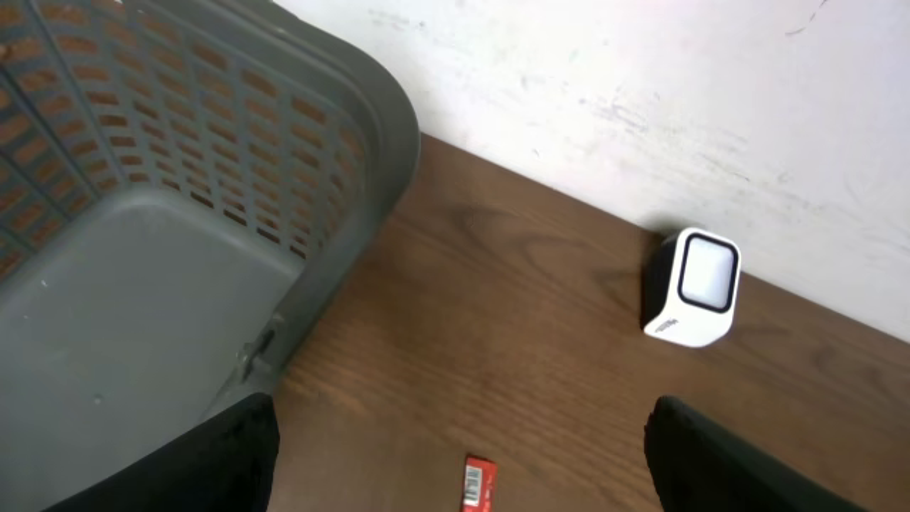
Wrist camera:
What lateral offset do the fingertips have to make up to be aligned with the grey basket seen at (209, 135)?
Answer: 20.4 centimeters to the left.
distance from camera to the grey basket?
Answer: Approximately 37.5 centimeters.
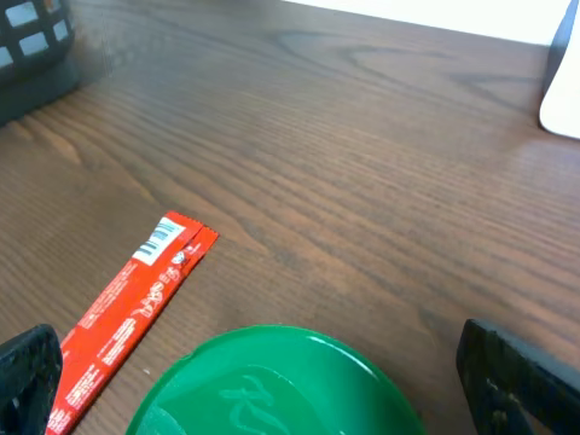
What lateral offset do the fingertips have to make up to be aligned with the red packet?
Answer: 6.8 centimeters to the left.
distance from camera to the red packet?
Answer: Approximately 17.9 centimeters.
